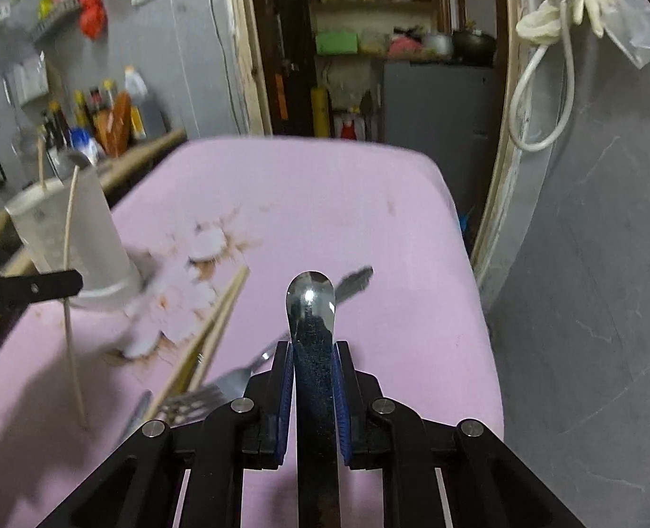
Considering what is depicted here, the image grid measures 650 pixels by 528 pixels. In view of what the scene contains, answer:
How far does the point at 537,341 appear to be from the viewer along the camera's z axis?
25.34 inches

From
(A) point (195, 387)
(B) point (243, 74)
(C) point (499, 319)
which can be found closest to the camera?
(A) point (195, 387)

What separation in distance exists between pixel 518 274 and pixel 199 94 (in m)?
1.130

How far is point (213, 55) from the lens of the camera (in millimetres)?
589

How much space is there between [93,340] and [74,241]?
3.61 inches

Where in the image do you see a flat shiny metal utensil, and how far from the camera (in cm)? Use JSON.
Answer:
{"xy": [311, 291], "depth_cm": 13.1}

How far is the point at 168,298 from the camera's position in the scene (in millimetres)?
230

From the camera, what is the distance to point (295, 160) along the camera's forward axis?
0.417 m

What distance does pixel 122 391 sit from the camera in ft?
0.533

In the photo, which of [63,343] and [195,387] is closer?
[195,387]

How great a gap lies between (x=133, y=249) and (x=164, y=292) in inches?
4.40

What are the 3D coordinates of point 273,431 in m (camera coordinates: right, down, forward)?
(-0.013, 0.045, 0.068)

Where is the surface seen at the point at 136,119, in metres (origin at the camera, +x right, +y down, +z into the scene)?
(-0.526, -0.418, 0.623)

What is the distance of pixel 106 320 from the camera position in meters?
0.214

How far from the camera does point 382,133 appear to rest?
1072mm

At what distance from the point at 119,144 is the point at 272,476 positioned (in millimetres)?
877

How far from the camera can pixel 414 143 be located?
3.383 feet

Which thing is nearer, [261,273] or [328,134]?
[261,273]
